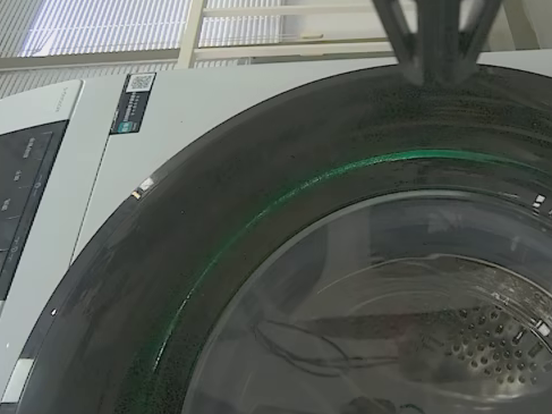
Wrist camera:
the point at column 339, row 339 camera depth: 17 in
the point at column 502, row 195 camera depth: 17 in
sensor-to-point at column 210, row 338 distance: 16 in
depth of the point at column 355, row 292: 17 in
